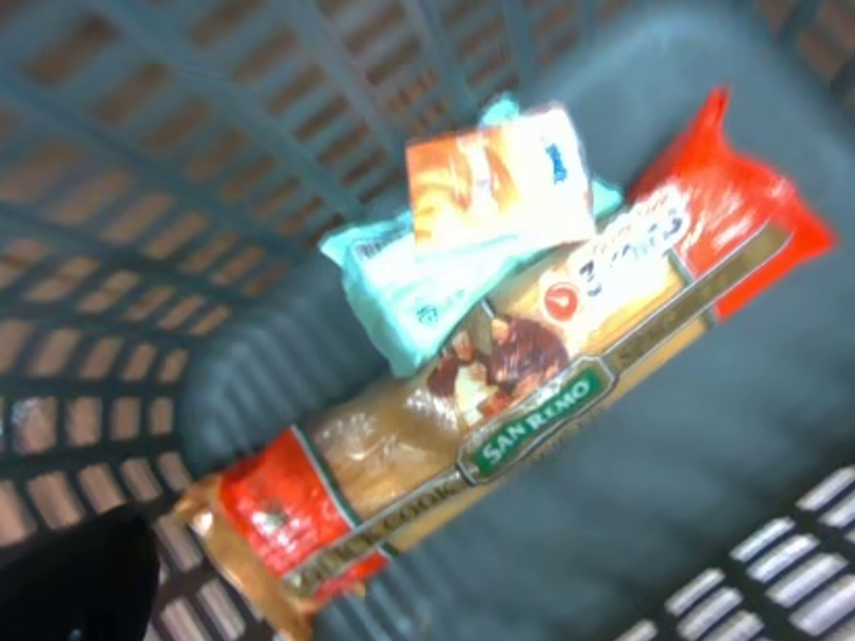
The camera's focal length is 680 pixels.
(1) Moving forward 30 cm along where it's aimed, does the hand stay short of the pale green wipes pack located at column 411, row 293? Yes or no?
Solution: no
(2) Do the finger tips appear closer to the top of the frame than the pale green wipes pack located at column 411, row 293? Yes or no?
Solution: No.
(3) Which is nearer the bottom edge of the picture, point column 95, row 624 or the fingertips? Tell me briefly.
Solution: Point column 95, row 624 is nearer the bottom of the picture than the fingertips.
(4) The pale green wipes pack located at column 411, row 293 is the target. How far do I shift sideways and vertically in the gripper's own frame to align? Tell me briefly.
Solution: Move the gripper 4.0 cm left and 5.8 cm down.
